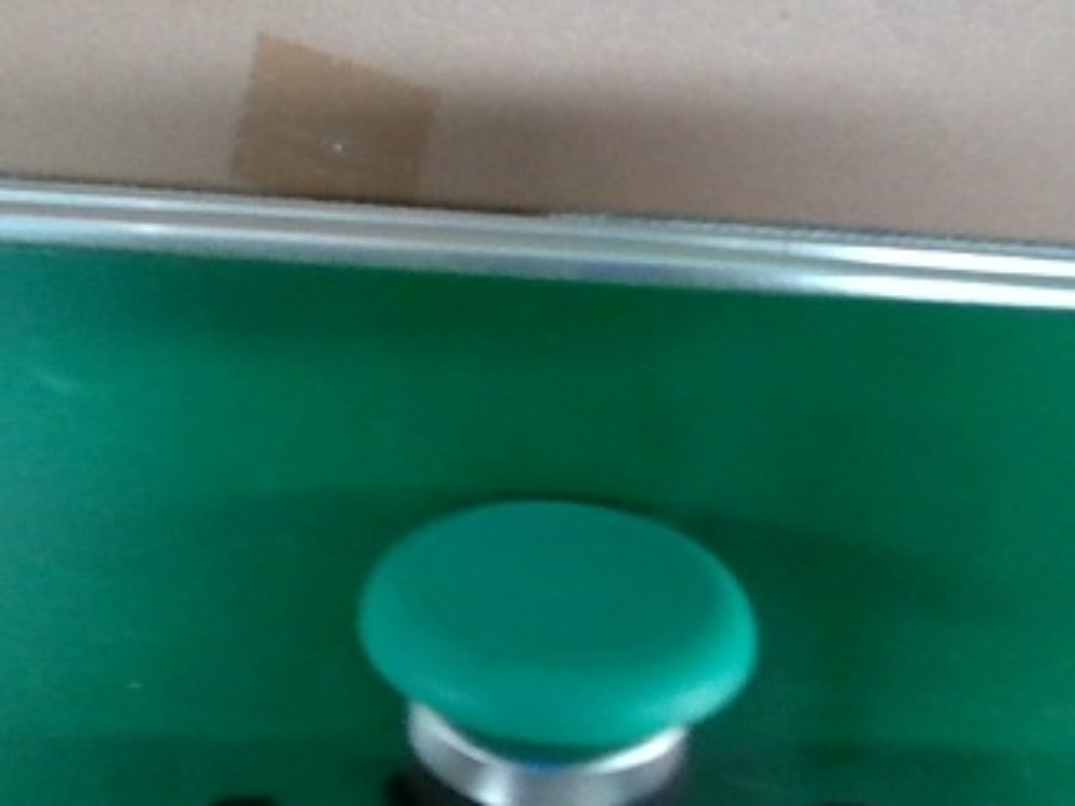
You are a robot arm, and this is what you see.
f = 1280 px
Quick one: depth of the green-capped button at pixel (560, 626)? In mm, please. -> That's 129 mm.
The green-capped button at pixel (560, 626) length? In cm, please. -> It's 4.0 cm long.
